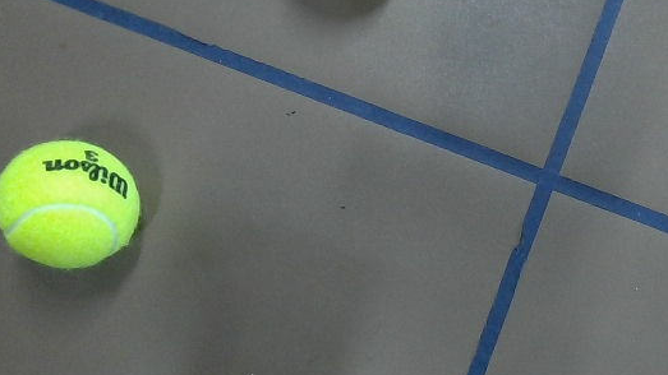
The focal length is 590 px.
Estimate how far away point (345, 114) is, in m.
0.358
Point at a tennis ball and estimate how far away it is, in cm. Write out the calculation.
Pixel: (67, 194)
Edges: (68, 140), (68, 268)
Apparent size = 268 − 140 = 128 px
True size ≈ 6.6 cm
Depth = focal length × true size / apparent size = 590 × 6.6 / 128 = 30.4 cm
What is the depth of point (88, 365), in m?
0.348
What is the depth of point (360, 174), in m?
0.356
